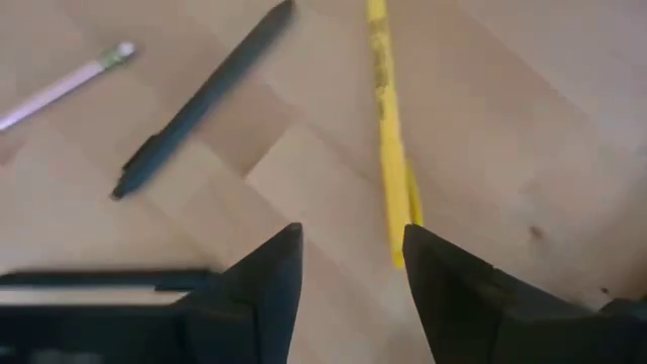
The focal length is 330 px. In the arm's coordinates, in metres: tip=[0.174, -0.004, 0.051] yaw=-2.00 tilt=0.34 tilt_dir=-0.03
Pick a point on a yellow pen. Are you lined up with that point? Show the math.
Yellow pen: at (389, 152)
Spot straight below the gripper: (359, 212)
Offset right in the picture ≈ 0.014 m
Offset up in the picture ≈ 0.031 m
Picture right, in the arm's axes = (cos(yaw), sin(yaw)) = (cos(-2.00), sin(-2.00)) = (-0.416, -0.909)
Picture up, in the arm's axes = (-sin(yaw), cos(yaw)) = (0.909, -0.416)
Move = offset right × picture right + offset up × picture up = 0.014 × (-0.416, -0.909) + 0.031 × (0.909, -0.416) = (0.022, -0.026) m
Target = tip + move = (0.174, -0.004) + (0.022, -0.026) = (0.196, -0.030) m
Distance to move = √(0.022² + (-0.026)²) = 0.034 m
Lined up (within 0.02 m)? 0.034 ≥ 0.02, so no
